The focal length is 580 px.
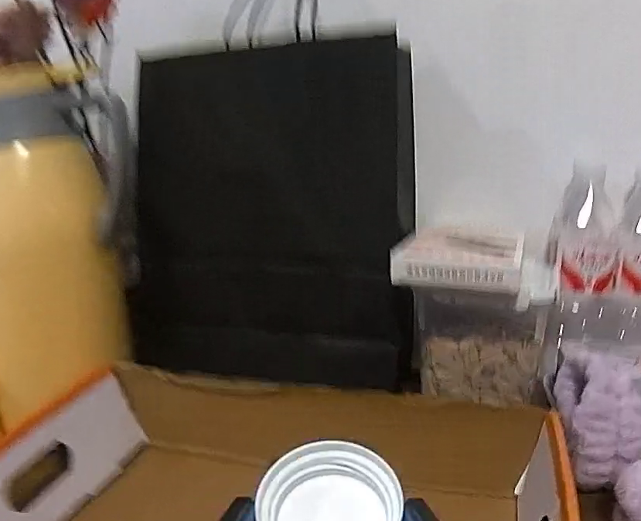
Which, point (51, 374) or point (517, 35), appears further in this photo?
point (517, 35)

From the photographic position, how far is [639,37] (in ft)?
1.552

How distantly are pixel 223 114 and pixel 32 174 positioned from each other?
17.4cm

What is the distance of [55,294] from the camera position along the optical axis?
417 mm

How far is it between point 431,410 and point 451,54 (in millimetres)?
353

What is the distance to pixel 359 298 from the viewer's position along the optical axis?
0.482 m

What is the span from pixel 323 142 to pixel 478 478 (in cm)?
28.7

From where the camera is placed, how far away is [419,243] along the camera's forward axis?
1.523 ft

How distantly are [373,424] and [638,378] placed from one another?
223 millimetres

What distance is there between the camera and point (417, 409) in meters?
0.359

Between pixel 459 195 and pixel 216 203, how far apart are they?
235mm

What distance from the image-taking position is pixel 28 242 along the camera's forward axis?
40.3 centimetres

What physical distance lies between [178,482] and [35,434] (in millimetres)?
110

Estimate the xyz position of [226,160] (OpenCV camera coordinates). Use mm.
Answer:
(-82, -91, 505)

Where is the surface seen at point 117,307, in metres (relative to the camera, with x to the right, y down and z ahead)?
(-0.174, 0.035, 0.471)

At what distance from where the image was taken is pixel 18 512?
11.66 inches

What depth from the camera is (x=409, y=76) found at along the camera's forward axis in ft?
1.605

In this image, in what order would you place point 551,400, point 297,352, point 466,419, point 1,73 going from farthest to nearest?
point 297,352 → point 551,400 → point 1,73 → point 466,419

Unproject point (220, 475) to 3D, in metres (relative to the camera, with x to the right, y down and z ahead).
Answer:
(-0.073, 0.153, 0.391)

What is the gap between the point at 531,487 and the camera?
1.056 ft

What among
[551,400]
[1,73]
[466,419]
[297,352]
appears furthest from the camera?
[297,352]

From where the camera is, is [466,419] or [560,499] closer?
[560,499]

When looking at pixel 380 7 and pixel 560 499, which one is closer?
pixel 560 499
